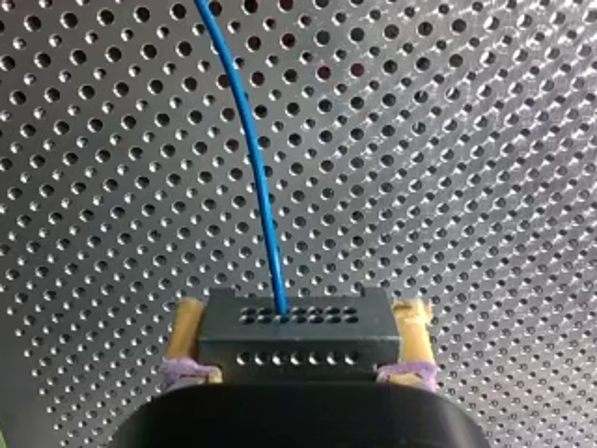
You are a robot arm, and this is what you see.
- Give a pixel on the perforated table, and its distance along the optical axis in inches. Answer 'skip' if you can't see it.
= <500, 140>, 14.9 inches
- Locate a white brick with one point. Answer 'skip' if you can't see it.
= skip
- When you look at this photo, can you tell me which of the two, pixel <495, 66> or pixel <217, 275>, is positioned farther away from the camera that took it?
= pixel <217, 275>
